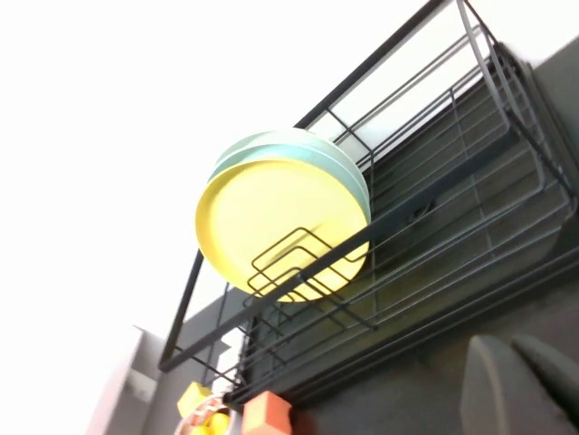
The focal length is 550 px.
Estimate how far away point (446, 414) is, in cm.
41.0
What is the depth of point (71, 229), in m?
0.86
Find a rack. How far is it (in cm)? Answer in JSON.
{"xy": [473, 207], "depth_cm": 50.7}
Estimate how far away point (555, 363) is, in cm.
10.0
